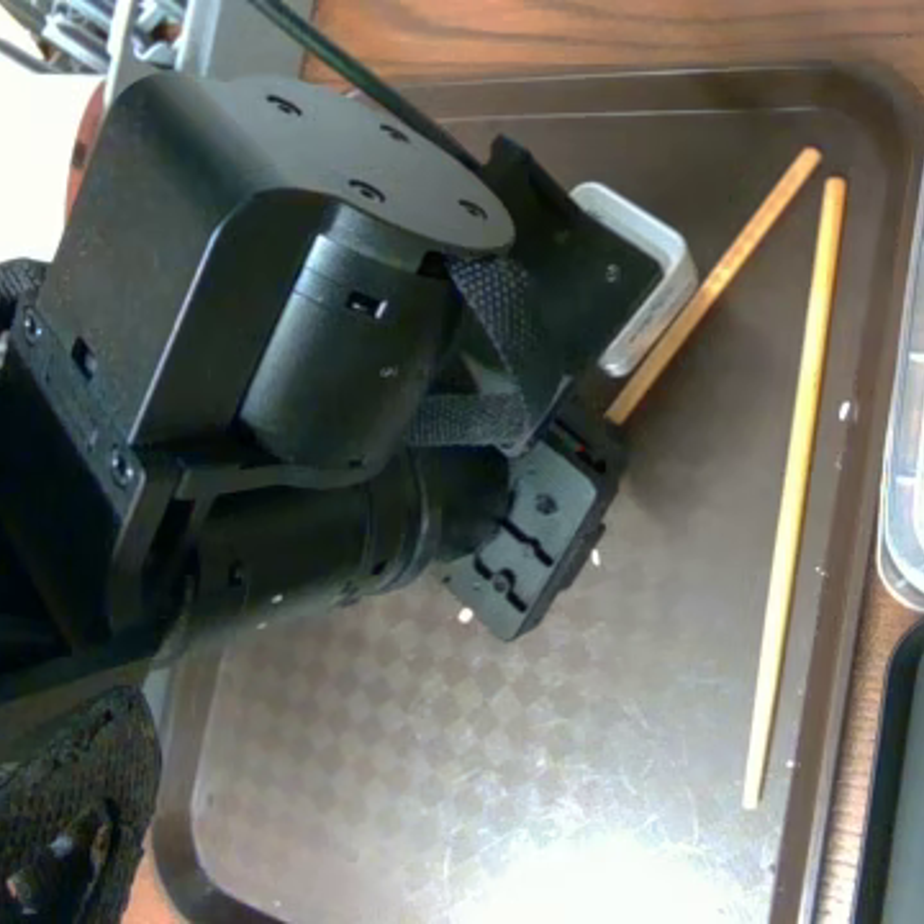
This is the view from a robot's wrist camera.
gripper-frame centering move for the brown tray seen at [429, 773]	5.5 cm to the left, then 19.5 cm down
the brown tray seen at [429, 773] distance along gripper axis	19.2 cm
